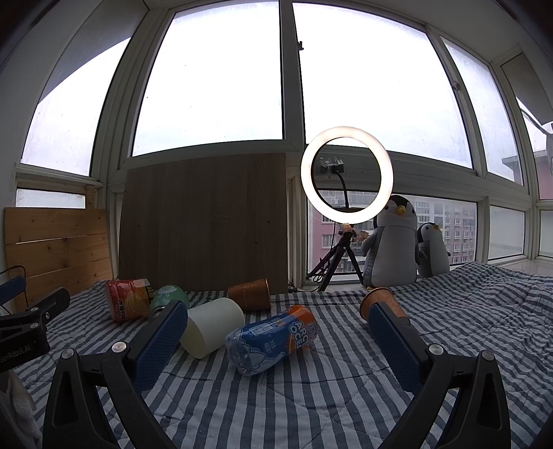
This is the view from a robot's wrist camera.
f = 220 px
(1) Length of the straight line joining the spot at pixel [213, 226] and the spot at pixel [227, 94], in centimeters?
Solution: 48.6
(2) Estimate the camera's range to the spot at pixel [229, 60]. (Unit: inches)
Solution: 26.0
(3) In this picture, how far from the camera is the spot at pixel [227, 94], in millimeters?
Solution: 666
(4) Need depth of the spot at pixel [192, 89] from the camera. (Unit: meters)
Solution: 0.667
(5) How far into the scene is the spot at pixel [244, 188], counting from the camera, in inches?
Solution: 23.3
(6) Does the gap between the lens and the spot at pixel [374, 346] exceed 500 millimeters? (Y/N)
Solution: N.
